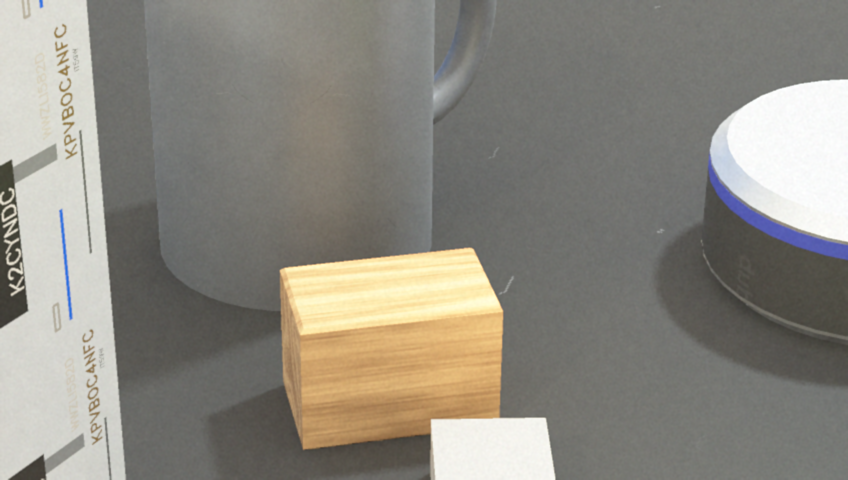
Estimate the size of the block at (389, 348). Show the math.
Physical span ≈ 5.1 cm
Endpoints: (283, 360), (501, 336)
Apparent span = √((501 − 283)² + (360 − 336)²) = 219 px
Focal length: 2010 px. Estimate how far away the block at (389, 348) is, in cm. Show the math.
Distance = focal length × physical span ÷ apparent span = 2010 × 5.1 ÷ 219 = 46.8 cm
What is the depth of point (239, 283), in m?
0.501
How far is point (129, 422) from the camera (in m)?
0.461
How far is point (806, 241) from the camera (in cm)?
47.9
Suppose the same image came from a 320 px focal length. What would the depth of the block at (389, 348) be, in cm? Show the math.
Distance = focal length × physical span ÷ apparent span = 320 × 5.1 ÷ 219 = 7.5 cm
